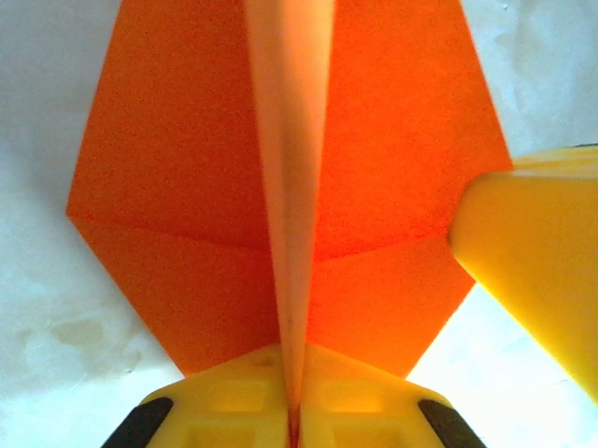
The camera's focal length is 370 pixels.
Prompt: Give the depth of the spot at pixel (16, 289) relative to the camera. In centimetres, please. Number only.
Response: 7.9

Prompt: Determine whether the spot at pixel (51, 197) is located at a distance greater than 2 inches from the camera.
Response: yes

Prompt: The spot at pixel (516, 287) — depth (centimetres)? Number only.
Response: 5.6

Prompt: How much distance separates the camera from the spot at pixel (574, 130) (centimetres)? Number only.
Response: 13.1

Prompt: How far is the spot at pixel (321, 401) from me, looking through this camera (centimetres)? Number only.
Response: 6.3

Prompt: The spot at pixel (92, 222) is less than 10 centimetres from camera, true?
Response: yes

